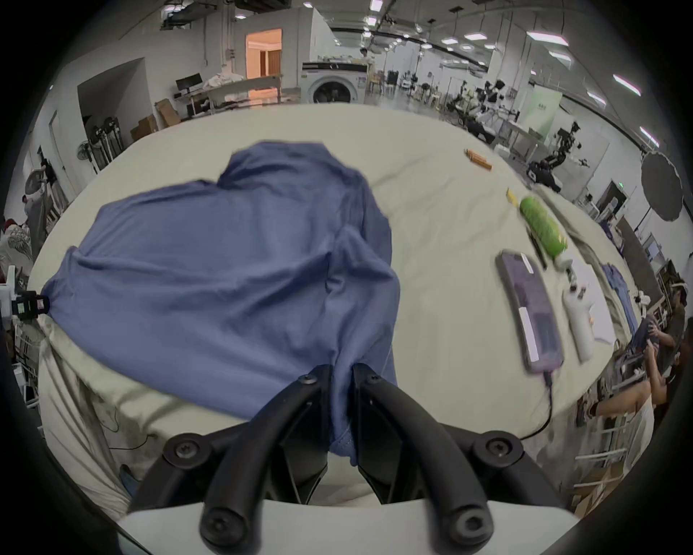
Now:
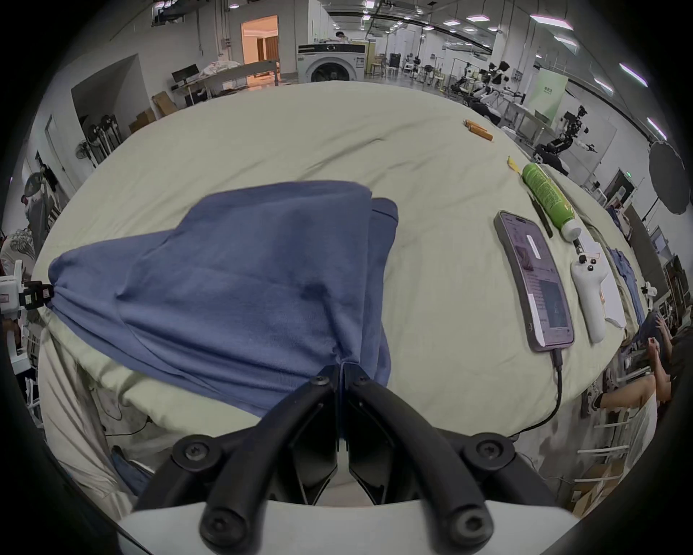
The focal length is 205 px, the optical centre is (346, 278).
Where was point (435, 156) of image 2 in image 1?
[441, 193]
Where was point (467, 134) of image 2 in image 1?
[468, 165]
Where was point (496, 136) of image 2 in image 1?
[495, 164]
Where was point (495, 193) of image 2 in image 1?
[494, 229]
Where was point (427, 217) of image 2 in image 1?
[437, 259]
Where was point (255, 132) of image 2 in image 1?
hidden
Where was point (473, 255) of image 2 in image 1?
[476, 293]
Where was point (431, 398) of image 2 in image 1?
[444, 417]
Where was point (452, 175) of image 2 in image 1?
[457, 214]
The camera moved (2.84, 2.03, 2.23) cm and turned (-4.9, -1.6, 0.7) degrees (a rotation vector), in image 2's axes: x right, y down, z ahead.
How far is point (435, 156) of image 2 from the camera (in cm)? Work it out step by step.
Match in image 1: (441, 193)
Lens distortion: too large to triangulate
Depth ~ 26.6 cm
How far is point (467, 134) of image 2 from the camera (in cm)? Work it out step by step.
Match in image 1: (468, 165)
Lens distortion: too large to triangulate
Depth ~ 36.8 cm
